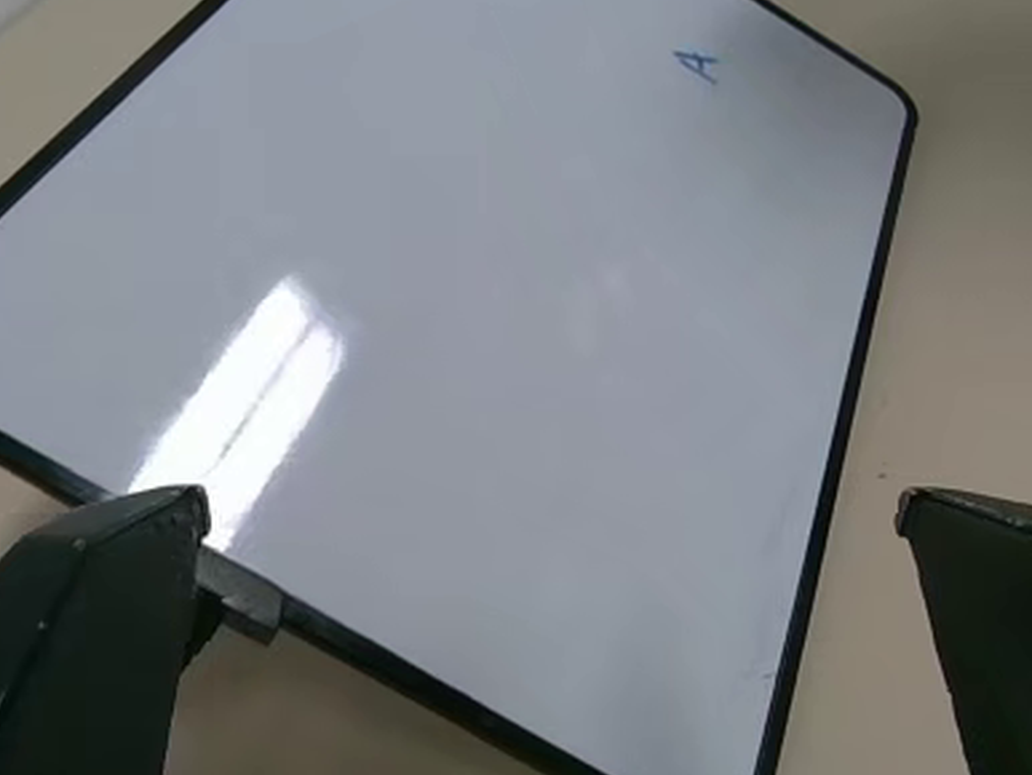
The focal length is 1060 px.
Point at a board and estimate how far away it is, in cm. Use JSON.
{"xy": [415, 292], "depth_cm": 25.0}
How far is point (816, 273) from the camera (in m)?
0.30
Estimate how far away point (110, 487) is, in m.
0.20
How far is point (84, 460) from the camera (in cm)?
20.2
